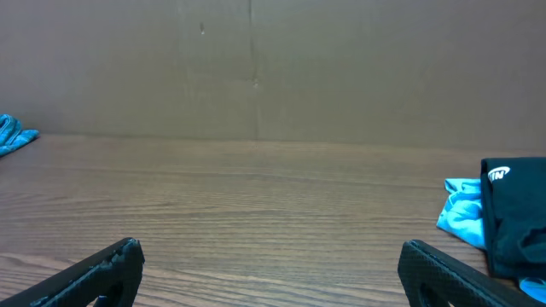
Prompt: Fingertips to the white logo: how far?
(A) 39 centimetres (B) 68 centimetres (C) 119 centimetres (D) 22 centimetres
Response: A

